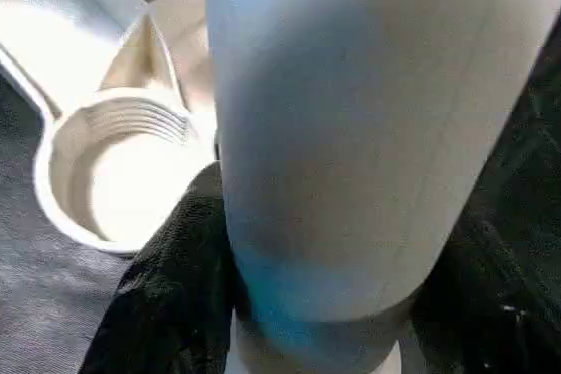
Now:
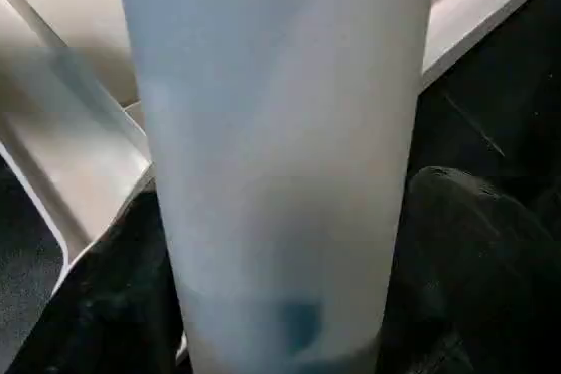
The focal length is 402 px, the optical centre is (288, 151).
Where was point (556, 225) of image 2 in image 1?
[526, 117]
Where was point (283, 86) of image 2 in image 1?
out of view
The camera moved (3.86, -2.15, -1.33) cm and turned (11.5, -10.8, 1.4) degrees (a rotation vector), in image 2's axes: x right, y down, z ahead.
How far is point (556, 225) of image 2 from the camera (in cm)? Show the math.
Same point in image 1: (526, 117)
Lens distortion: small
With the camera's turn undone = (526, 117) rotated by (-11.5, 10.8, -1.4) degrees = (643, 191)
Disparity in x = 643 - 556 = 87 px
Pixels from centre = 643 - 288 = 355 px
Depth = (focal length * move right - pixels from centre * move ahead) / disparity = (402 * 3.86 - 355 * (-1.33)) / 87 = (1551.72 - (-472.15)) / 87 = 2023.87 / 87 = 23.3 cm
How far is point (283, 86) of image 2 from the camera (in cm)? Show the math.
Same point in image 1: out of view, so can't triangulate
Depth ~ 4.8 cm
